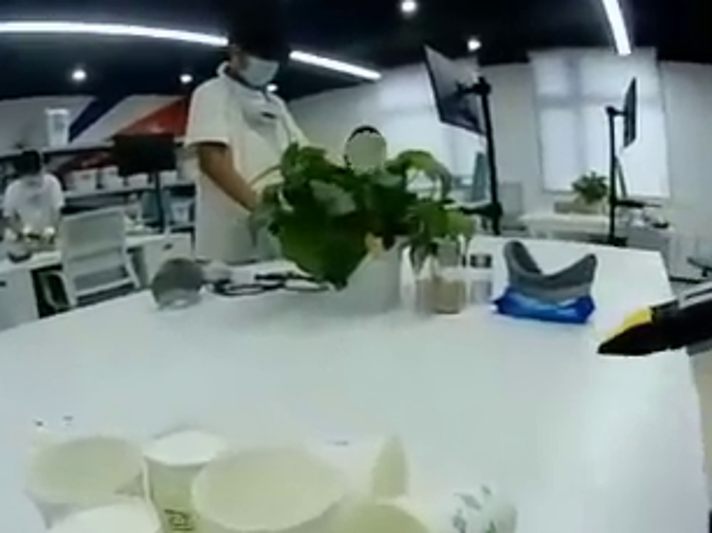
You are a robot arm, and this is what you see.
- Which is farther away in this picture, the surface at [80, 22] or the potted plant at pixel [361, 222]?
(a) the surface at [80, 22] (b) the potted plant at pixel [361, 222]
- (a) the surface at [80, 22]
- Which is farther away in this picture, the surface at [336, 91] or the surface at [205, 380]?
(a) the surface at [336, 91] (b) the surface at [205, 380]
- (a) the surface at [336, 91]
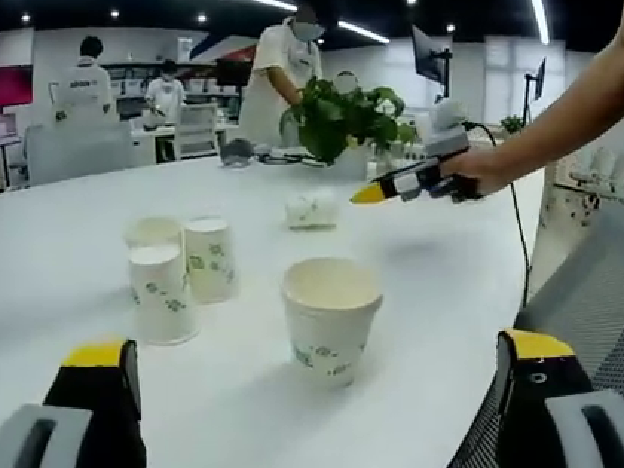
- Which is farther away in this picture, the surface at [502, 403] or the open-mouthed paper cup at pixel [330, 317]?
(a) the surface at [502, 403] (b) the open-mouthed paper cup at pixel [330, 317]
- (b) the open-mouthed paper cup at pixel [330, 317]
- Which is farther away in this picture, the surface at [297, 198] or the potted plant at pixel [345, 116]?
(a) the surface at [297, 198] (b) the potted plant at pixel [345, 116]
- (b) the potted plant at pixel [345, 116]
